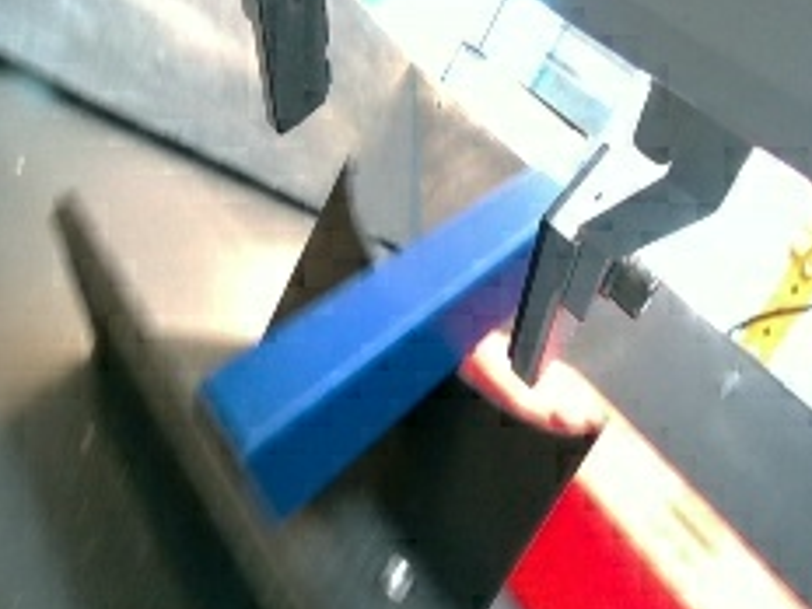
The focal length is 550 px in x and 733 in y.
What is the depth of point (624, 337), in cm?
56.2
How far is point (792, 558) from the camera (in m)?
0.476
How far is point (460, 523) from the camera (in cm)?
18.3
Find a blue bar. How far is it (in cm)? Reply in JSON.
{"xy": [299, 407], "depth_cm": 12.4}
